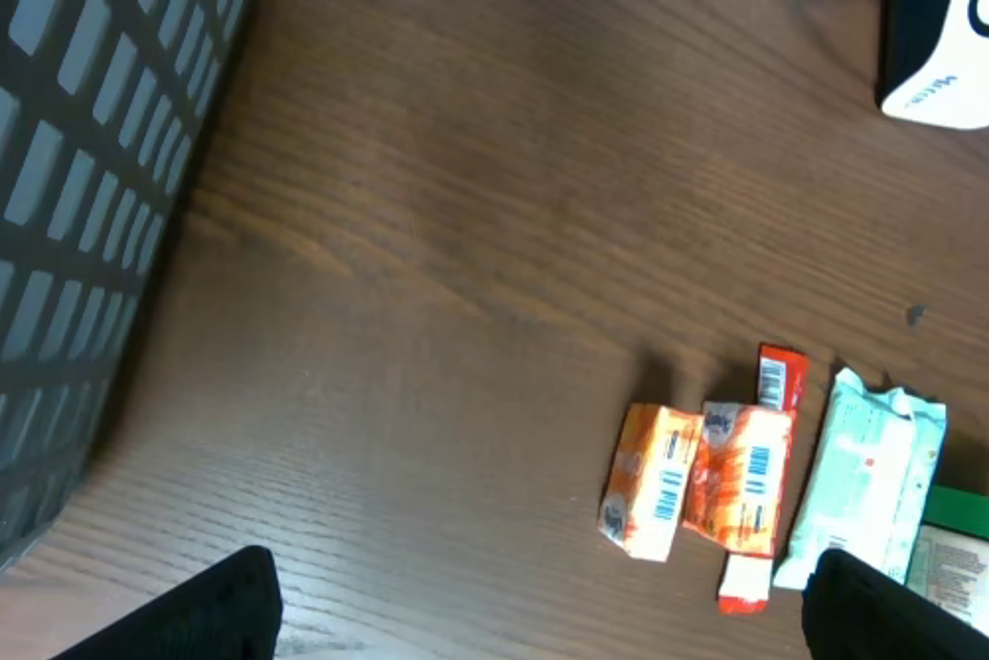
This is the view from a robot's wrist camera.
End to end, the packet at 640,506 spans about 7.4 cm.
